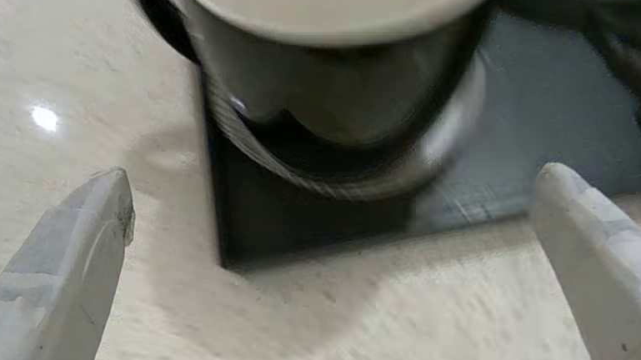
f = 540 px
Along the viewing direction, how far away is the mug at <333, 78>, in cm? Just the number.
13.9
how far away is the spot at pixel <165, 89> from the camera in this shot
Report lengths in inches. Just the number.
10.2
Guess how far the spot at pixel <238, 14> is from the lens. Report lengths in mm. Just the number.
129
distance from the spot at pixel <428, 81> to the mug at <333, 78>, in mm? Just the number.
33
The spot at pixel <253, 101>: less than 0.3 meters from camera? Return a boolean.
True
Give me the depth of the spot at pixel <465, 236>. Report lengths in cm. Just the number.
20.9
